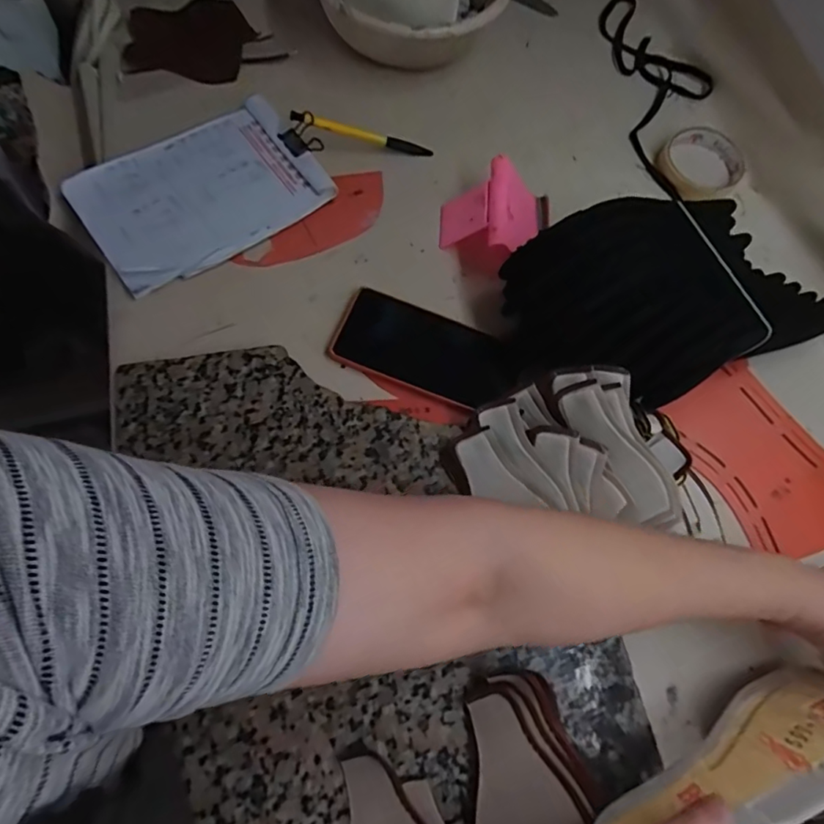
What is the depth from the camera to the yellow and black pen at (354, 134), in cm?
54.0
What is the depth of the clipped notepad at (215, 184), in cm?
50.3
